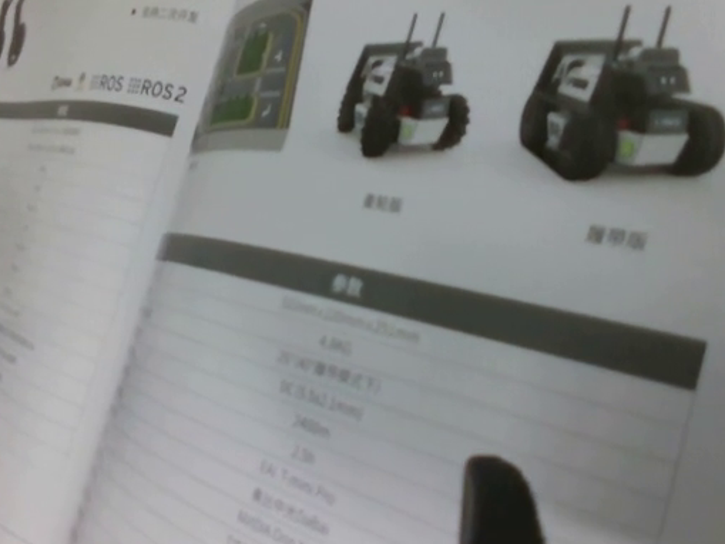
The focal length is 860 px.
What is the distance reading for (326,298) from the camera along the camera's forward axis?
0.613 feet

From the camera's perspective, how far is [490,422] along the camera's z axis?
15.7 centimetres

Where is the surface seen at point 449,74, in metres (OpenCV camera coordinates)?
(0.018, -0.041, 0.182)

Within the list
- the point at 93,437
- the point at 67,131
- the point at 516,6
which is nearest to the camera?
the point at 516,6

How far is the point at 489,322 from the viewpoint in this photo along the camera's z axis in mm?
161

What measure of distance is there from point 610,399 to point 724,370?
18mm

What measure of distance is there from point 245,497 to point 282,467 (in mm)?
13

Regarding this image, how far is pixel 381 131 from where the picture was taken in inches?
7.44

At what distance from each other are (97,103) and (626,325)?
21.9cm

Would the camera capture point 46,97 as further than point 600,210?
Yes

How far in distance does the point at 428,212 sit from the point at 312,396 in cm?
4.6

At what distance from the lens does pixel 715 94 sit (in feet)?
0.495

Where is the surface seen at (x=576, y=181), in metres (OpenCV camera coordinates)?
(0.039, -0.016, 0.159)

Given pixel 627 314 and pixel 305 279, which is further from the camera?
pixel 305 279

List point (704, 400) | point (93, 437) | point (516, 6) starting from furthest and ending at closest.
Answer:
point (93, 437), point (516, 6), point (704, 400)

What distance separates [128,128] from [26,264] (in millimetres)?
67

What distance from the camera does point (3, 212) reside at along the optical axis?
1.110ft

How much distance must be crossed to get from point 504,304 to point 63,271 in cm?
18.7

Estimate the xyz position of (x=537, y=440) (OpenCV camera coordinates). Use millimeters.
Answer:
(30, 29, 151)

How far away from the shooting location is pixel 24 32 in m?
0.369

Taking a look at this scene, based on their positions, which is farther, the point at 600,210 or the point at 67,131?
the point at 67,131

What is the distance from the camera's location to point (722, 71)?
15.2 centimetres

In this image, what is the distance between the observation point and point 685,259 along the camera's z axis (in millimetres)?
144
